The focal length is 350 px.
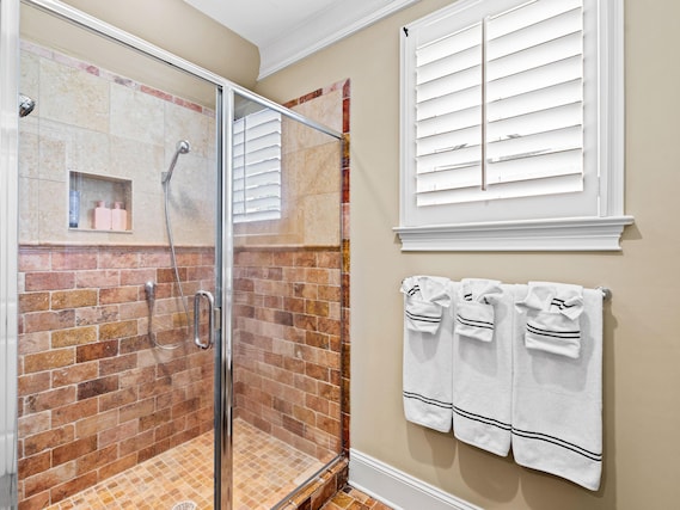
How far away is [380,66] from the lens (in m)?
1.60

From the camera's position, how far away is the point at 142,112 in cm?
127

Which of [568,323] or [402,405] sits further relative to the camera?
[402,405]

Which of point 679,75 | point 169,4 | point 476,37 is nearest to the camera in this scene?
point 679,75

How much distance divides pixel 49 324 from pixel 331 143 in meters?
1.32

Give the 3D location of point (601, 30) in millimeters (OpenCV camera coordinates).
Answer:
(813, -699, 1086)

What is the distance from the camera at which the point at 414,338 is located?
56.5 inches

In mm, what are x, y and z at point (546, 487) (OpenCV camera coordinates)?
(712, 804, 1202)

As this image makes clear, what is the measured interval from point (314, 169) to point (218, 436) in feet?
3.87

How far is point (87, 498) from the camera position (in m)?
1.30

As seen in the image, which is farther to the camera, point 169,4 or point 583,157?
point 169,4

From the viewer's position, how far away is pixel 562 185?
1162mm

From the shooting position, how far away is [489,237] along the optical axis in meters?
1.31

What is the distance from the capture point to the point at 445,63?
1.39 m

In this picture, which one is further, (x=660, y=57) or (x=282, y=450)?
(x=282, y=450)

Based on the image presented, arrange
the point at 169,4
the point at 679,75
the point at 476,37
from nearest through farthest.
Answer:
the point at 679,75 → the point at 476,37 → the point at 169,4

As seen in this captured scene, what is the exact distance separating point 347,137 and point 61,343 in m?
1.44

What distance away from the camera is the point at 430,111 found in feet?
4.69

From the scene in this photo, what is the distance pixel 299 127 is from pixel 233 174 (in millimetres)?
443

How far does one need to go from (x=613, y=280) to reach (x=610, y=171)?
0.34 m

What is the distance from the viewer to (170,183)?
4.23ft

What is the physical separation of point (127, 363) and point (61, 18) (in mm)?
1129

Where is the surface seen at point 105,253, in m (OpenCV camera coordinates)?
(-0.86, 0.00, 1.25)
